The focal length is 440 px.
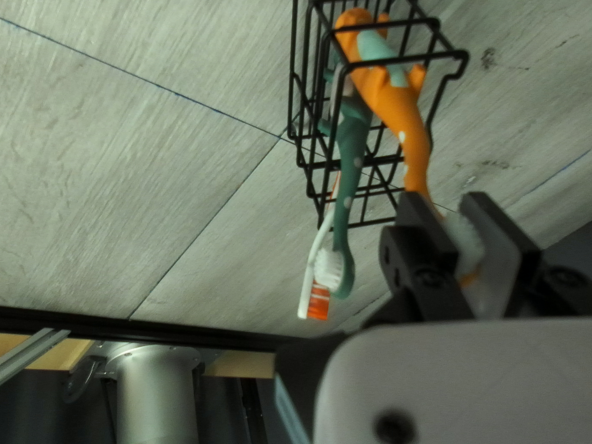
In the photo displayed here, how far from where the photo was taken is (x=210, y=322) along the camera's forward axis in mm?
564

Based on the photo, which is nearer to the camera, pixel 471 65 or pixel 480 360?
pixel 480 360

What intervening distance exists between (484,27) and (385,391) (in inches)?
12.33

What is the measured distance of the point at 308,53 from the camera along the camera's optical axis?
293 mm

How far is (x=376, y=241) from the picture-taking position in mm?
505

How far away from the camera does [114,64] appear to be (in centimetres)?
26.5

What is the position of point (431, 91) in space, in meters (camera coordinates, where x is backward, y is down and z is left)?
(-0.348, -0.101, -0.104)

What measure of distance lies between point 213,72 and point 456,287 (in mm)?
226

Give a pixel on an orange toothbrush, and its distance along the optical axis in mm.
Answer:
(408, 136), 168 mm

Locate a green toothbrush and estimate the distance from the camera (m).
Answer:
(350, 156), 0.222 m

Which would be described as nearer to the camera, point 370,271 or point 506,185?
point 506,185

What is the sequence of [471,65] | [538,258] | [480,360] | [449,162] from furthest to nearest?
1. [449,162]
2. [471,65]
3. [538,258]
4. [480,360]

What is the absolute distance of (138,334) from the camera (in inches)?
20.35

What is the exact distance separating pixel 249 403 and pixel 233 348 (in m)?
0.480

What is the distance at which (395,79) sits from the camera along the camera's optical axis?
17.9 centimetres

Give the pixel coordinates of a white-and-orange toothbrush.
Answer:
[308, 287]

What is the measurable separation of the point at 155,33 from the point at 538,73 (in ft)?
0.966

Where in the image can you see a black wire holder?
(450, 55)

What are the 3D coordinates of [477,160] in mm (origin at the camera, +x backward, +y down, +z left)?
(-433, -59, -172)

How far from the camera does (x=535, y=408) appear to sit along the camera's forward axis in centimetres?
7.1

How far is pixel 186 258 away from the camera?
0.444 metres
